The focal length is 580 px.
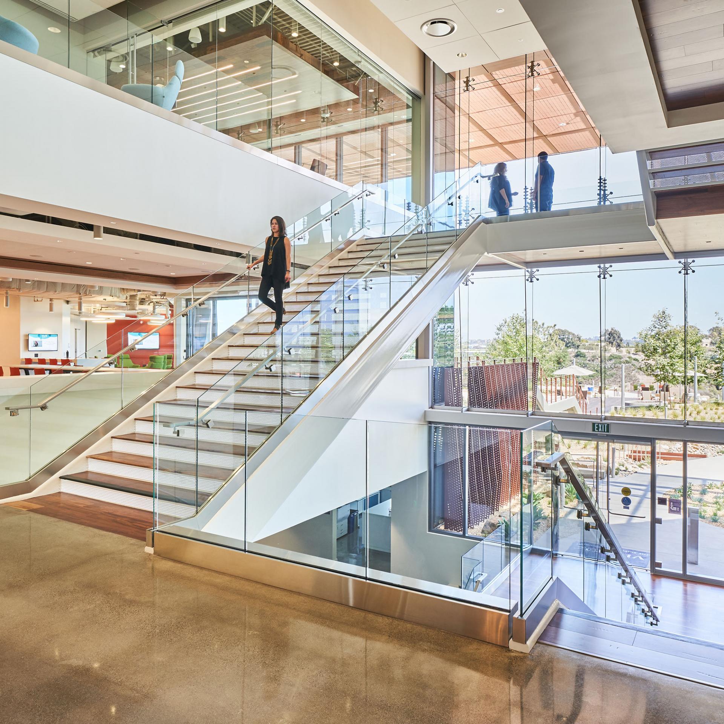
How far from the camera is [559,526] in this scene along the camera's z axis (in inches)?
149

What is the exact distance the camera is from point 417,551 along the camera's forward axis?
3.46 metres

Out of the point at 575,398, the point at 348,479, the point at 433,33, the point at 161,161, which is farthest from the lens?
the point at 575,398

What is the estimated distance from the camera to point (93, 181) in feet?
23.8

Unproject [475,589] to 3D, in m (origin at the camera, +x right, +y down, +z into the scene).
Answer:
(0.62, 1.25, 3.20)

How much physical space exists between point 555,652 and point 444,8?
412 centimetres

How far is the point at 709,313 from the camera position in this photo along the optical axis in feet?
36.3

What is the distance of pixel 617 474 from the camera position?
11.6 m

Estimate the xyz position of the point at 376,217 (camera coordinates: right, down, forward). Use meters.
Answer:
(0.28, -2.73, 11.04)

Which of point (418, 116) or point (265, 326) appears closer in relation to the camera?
point (265, 326)

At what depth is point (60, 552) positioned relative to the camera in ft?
14.4

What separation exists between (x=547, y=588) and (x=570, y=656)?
0.52 meters

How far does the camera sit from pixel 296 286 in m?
9.25

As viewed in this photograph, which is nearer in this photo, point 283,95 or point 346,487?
point 346,487

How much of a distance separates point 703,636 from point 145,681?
9774 mm

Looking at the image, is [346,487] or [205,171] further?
[205,171]

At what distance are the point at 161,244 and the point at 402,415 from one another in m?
5.72

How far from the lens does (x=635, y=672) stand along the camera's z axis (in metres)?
2.72

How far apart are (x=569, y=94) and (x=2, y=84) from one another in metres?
11.2

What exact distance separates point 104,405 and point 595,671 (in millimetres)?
6285

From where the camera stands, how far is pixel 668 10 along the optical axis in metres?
2.55

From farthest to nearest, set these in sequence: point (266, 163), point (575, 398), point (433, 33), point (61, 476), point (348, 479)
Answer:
point (575, 398), point (266, 163), point (61, 476), point (433, 33), point (348, 479)

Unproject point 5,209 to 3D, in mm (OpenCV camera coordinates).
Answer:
(-4601, -1970, 7551)
